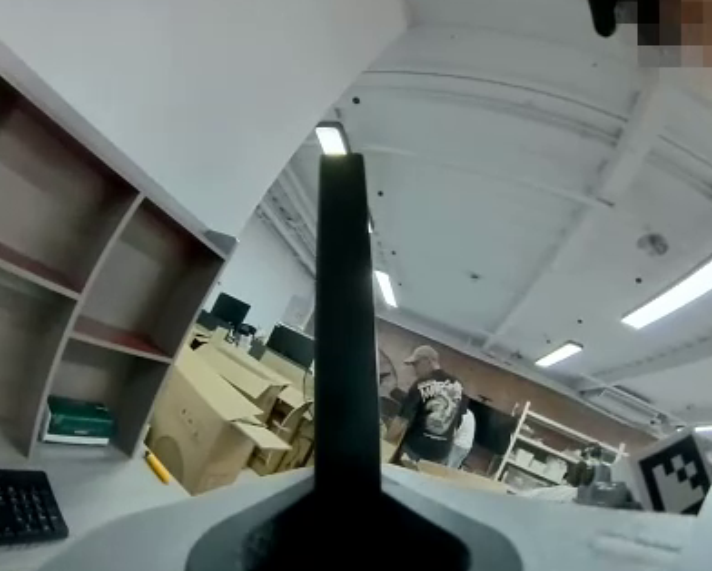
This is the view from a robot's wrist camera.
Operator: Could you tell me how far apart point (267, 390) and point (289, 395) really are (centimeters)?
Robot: About 28.3 cm
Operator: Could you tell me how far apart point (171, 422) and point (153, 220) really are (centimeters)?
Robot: About 86.3 cm
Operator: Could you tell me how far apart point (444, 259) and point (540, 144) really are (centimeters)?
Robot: About 191.8 cm
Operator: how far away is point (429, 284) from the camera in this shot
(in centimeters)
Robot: About 416.7 cm
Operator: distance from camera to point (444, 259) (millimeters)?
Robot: About 3384 mm
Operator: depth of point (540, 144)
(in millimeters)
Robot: About 1570 mm
